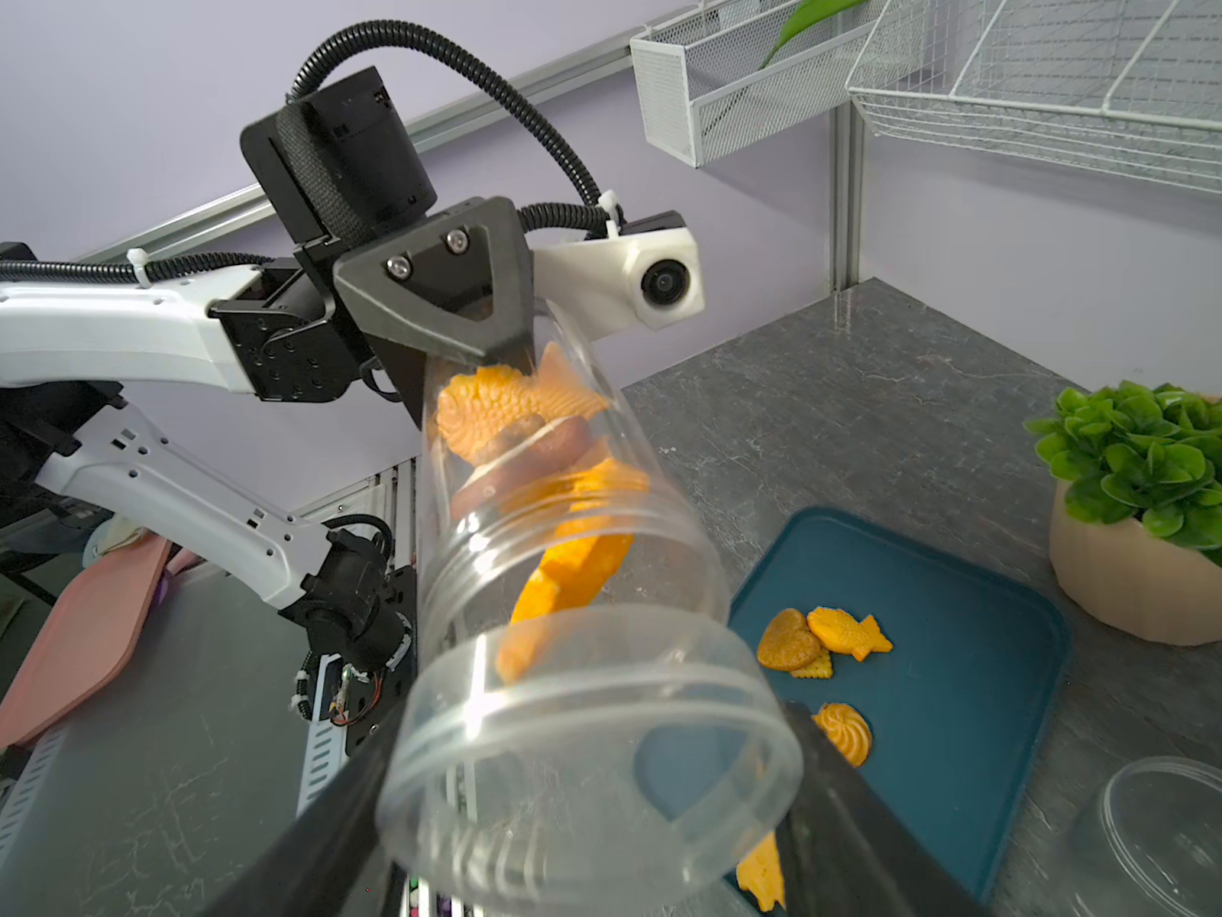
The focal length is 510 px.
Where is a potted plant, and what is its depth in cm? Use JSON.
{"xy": [1182, 539], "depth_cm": 29.4}
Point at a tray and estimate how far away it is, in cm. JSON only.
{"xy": [953, 698], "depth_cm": 38.1}
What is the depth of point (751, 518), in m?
0.554
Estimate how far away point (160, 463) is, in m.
0.396
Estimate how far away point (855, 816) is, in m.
0.064
